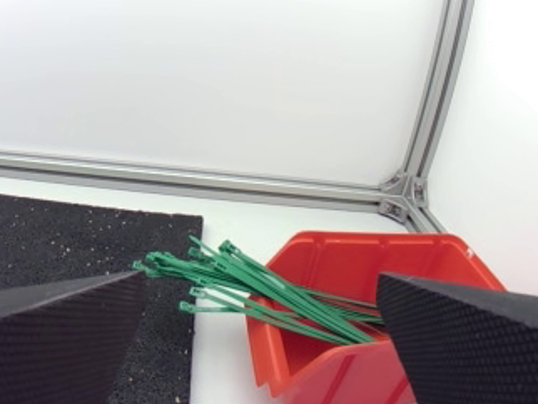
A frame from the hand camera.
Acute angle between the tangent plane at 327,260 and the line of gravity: 3°
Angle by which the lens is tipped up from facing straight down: 61°
